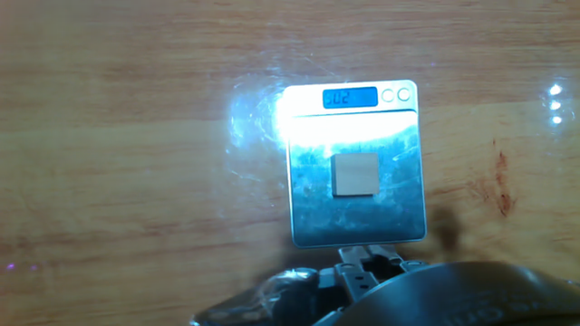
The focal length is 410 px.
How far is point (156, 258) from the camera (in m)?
0.327
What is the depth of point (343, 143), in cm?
31.9
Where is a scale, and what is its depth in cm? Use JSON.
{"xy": [351, 121], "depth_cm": 32.0}
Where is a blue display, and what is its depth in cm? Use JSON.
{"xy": [347, 98], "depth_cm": 32.2}
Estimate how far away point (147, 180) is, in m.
0.328
